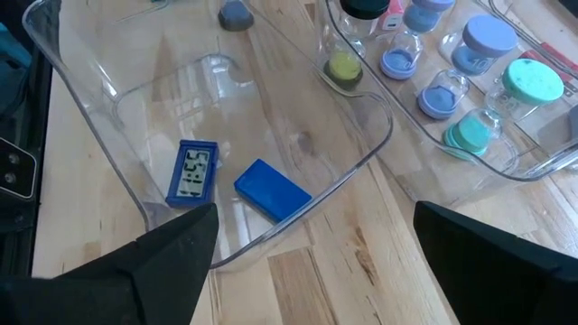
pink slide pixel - No pink slide in view
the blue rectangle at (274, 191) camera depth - 255 millimetres
